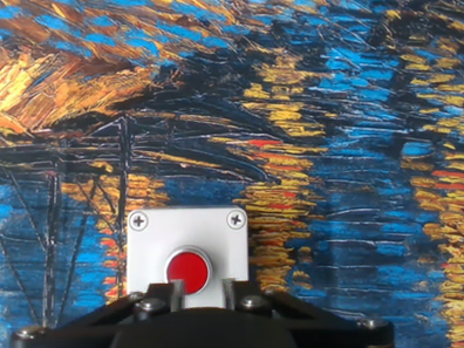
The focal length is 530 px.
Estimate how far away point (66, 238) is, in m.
0.373
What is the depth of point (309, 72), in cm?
38.7
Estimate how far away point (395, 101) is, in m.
0.387
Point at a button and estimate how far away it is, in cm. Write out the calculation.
Pixel: (189, 268)
Edges: (172, 257), (206, 283)
Span in pixels = √((206 - 172)² + (283 - 257)²) = 43 px
Physical span ≈ 2.3 cm
Distance = focal length · physical span / span in pixels = 530 · 2.3 / 43 = 28.3 cm
